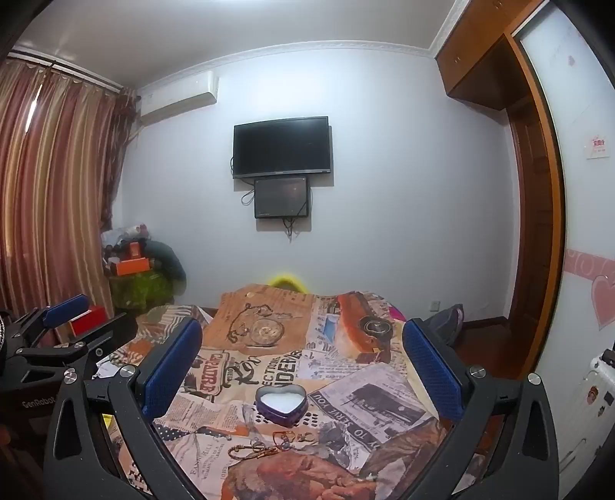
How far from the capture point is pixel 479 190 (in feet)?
4.794

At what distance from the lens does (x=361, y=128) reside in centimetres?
153.8

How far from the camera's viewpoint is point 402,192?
1.567 metres

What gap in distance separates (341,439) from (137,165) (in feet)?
8.339

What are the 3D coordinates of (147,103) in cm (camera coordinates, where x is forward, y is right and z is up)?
(159.3, -147.5, 146.3)

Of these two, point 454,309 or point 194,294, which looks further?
point 194,294

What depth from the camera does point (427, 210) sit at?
61.34 inches

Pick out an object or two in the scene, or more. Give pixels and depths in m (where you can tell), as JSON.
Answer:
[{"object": "gold chain bracelet", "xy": [250, 452]}, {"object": "purple heart-shaped tin", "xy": [281, 400], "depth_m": 0.395}, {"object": "newspaper-print cloth", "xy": [200, 415], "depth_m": 0.358}]

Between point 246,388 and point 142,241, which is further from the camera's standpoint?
point 142,241

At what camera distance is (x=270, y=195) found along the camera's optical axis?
5.343 ft

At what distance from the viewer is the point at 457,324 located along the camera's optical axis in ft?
4.468

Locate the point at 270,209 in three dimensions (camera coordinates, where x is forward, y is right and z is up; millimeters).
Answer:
(1642, -203, 313)

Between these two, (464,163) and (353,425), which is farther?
(464,163)

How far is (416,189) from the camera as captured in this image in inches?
60.93

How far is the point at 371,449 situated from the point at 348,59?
2.280 meters

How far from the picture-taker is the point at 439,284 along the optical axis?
5.333ft

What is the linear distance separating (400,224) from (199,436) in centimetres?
167.8

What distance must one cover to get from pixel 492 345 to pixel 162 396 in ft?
7.071
